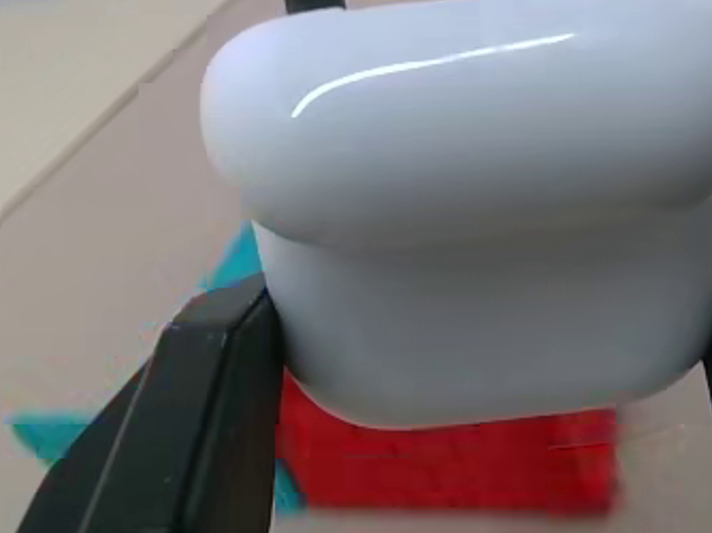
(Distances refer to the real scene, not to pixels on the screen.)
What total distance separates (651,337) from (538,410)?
1.5cm

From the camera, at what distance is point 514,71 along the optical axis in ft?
0.223

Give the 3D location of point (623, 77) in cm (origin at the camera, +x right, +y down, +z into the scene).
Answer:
(2.2, -1.5, 6.7)

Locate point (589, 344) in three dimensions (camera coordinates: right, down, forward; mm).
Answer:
(25, 8, 87)

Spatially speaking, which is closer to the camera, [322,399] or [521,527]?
[322,399]

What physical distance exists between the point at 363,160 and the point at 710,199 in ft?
0.118

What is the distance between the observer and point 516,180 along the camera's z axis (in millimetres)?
70

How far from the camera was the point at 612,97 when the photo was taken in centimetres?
6.7

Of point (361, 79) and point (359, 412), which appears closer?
point (361, 79)

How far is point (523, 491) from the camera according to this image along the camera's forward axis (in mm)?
171

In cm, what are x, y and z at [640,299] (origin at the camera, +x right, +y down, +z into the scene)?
(2.9, 0.3, 8.4)

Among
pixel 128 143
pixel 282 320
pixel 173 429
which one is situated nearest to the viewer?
pixel 173 429

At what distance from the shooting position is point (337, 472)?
184 mm

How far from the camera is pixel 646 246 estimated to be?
0.081m

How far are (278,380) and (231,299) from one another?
0.011m

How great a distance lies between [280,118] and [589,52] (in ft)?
0.085

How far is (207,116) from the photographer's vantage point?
0.244 ft

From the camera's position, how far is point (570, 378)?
0.090 metres

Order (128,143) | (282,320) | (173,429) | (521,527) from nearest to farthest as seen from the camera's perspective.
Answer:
1. (173,429)
2. (282,320)
3. (521,527)
4. (128,143)

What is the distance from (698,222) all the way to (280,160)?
41 millimetres

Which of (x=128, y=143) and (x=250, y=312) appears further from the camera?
(x=128, y=143)

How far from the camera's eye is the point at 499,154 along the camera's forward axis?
2.72 inches
